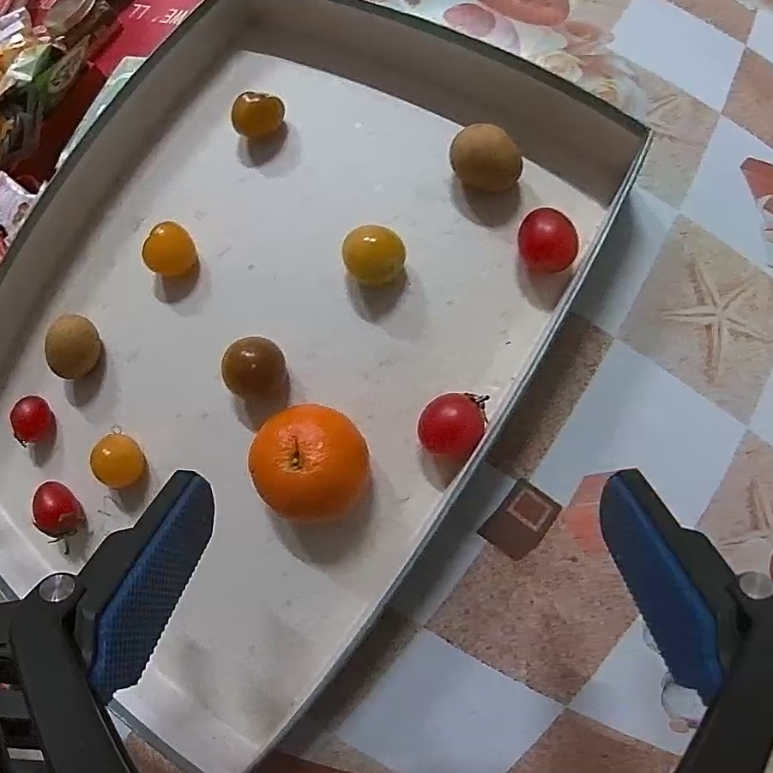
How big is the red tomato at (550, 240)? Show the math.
Physical size ≈ 2.1 cm
Edge pixels: (517, 240), (577, 240)
Size in pixels = 577 - 517 = 60 px
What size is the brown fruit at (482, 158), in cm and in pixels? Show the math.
Physical size ≈ 2.7 cm
Edge pixels: (449, 158), (522, 158)
Size in pixels = 522 - 449 = 73 px
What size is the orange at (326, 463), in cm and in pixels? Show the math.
Physical size ≈ 3.8 cm
Edge pixels: (248, 463), (369, 463)
Size in pixels = 369 - 248 = 121 px
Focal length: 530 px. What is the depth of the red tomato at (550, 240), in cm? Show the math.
Distance from the camera = focal length × physical size / size in pixels = 530 × 2.1 / 60 = 18.6 cm
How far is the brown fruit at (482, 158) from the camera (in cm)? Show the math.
Distance from the camera = focal length × physical size / size in pixels = 530 × 2.7 / 73 = 19.6 cm
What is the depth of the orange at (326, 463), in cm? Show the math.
Distance from the camera = focal length × physical size / size in pixels = 530 × 3.8 / 121 = 16.6 cm
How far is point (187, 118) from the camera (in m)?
0.225
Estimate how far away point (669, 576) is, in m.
0.074
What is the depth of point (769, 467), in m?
0.167
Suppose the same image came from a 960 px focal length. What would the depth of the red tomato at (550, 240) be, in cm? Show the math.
Distance from the camera = focal length × physical size / size in pixels = 960 × 2.1 / 60 = 33.6 cm
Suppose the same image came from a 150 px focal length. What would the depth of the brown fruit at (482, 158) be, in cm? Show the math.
Distance from the camera = focal length × physical size / size in pixels = 150 × 2.7 / 73 = 5.5 cm
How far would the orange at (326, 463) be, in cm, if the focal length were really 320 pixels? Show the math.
Distance from the camera = focal length × physical size / size in pixels = 320 × 3.8 / 121 = 10.0 cm
